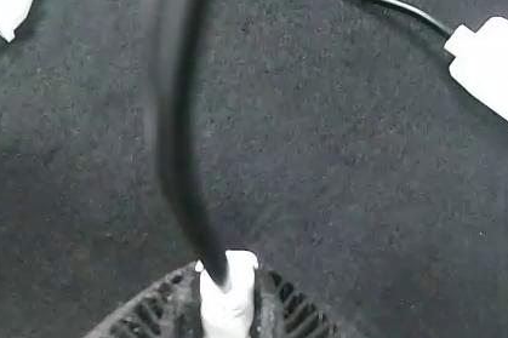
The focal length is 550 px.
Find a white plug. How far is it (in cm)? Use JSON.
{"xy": [226, 328], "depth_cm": 12.6}
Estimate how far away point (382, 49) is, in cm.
23.6
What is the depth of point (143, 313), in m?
0.109
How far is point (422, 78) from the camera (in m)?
0.235
